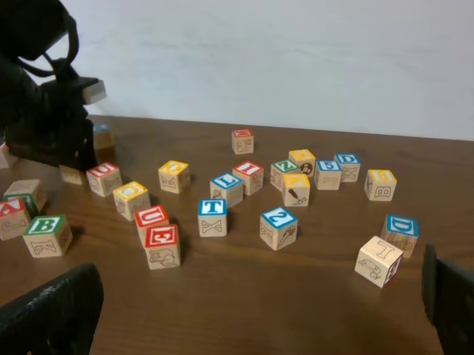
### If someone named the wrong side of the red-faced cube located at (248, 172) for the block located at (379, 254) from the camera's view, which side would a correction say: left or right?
Right.

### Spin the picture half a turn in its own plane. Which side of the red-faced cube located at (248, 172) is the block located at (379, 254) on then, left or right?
Left.

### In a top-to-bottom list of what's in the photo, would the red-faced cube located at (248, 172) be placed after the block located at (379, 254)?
No.

